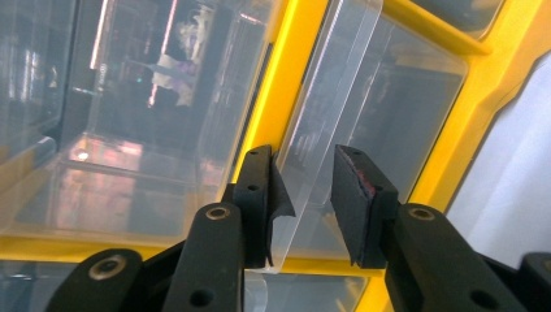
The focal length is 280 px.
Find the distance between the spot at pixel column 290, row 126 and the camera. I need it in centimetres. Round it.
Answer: about 10 cm
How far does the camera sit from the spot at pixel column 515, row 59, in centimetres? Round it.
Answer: about 12 cm
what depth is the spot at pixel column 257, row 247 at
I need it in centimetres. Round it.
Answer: about 7 cm
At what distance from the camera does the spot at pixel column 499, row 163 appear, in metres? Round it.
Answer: about 0.14 m
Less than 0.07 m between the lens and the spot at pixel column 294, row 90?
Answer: no
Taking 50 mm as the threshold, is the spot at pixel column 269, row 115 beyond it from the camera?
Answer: yes
